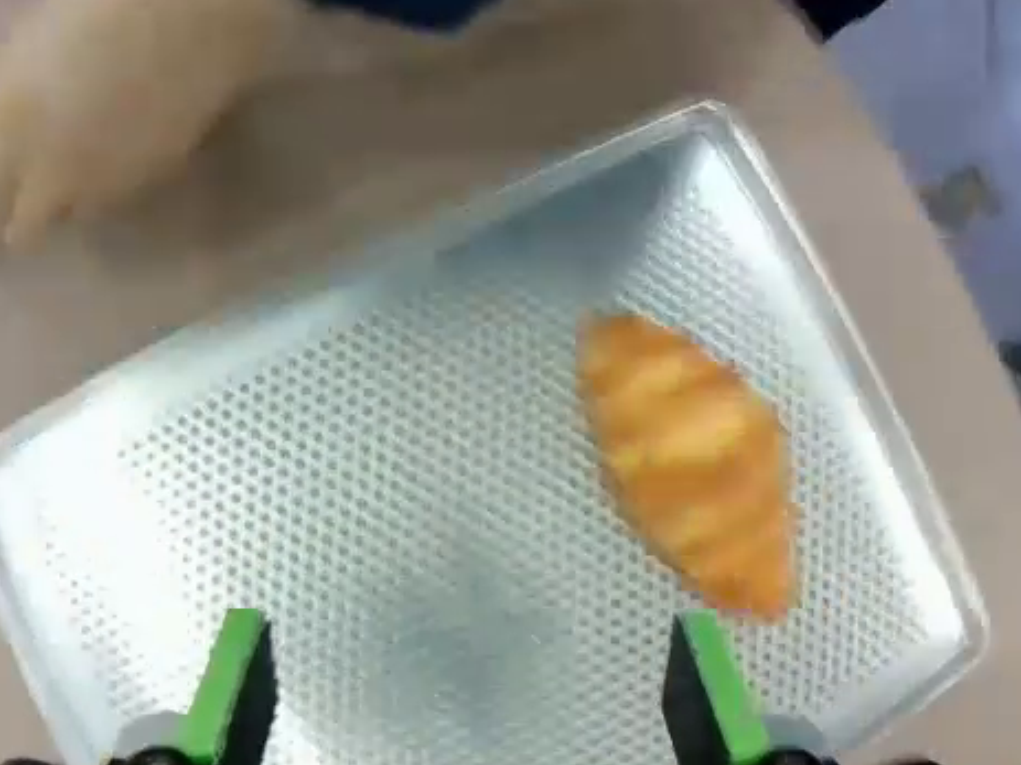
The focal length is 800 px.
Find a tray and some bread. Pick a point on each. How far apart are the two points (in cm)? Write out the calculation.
Tray: at (382, 508), depth ≈ 33.5 cm
Bread: at (691, 459), depth ≈ 29.2 cm
Difference across the image ≈ 12.2 cm
Depth difference = 33.5 − 29.2 = 4.3 cm
Total distance = √(difference across the image² + depth difference²) = √(12.2² + 4.3²) = 12.9 cm
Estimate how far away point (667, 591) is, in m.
0.33
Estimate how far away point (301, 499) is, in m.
0.34
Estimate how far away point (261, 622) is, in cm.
12.8
